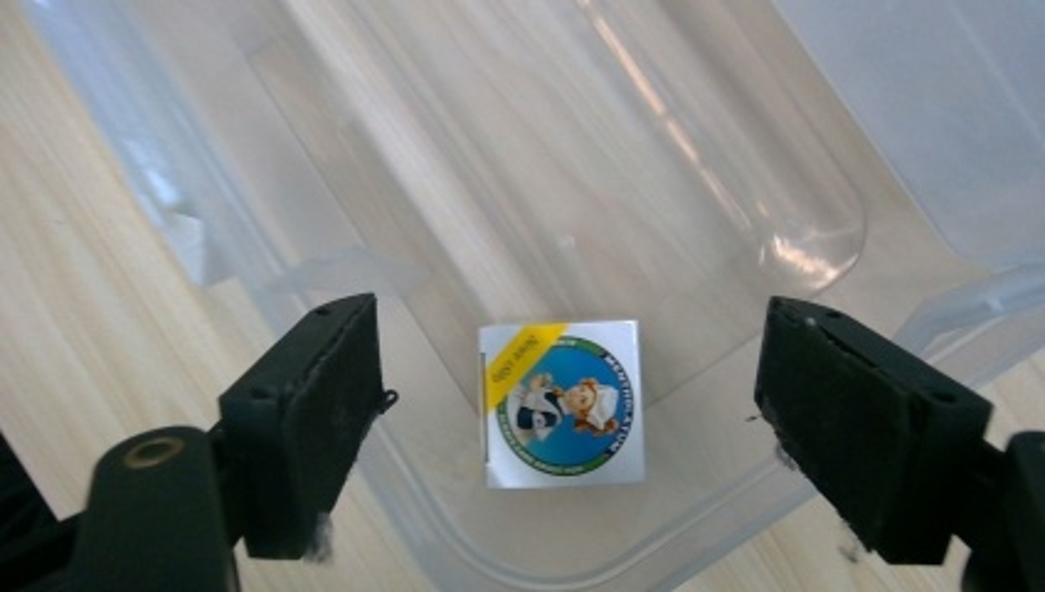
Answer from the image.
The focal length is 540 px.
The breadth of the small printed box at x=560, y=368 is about 4 cm.
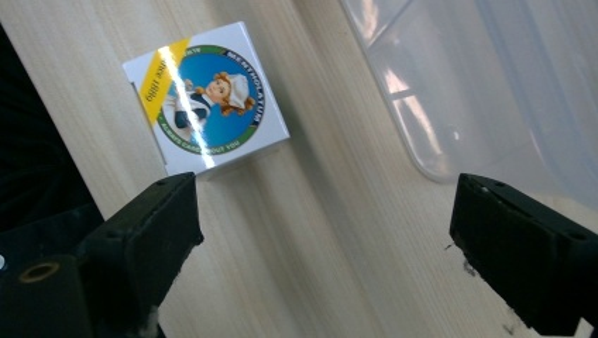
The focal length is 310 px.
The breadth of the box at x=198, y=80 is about 4 cm.
